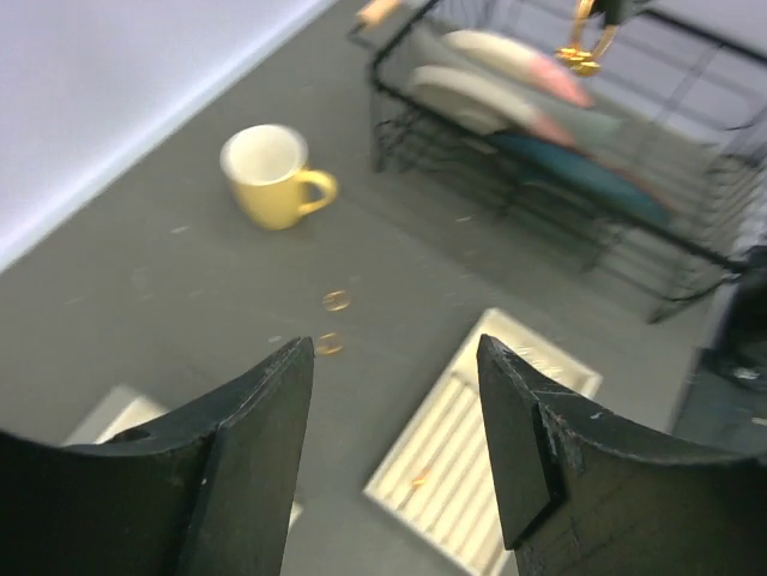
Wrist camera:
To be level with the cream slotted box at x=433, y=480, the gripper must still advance 6.5 cm.
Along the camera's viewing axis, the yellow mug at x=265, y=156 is 53.1 cm out.
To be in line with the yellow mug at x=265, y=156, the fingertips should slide 14.6 cm left.
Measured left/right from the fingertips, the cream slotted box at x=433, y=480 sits 4.0 cm right.
